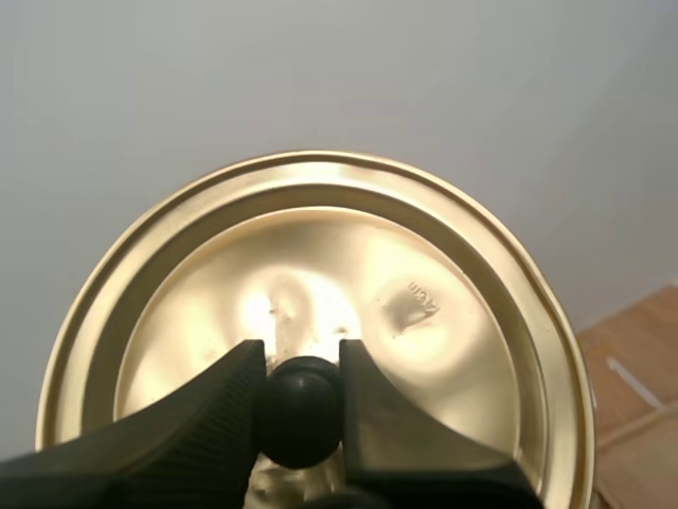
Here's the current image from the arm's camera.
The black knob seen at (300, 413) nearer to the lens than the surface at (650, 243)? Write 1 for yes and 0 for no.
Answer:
1
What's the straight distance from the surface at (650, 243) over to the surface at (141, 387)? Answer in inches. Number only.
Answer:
25.3
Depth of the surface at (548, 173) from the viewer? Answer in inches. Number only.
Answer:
17.3
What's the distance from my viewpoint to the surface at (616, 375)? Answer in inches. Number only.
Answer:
22.0
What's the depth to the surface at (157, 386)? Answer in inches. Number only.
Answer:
5.5
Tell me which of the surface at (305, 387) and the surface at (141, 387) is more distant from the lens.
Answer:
surface at (141, 387)
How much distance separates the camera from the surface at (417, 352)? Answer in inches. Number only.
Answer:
5.4
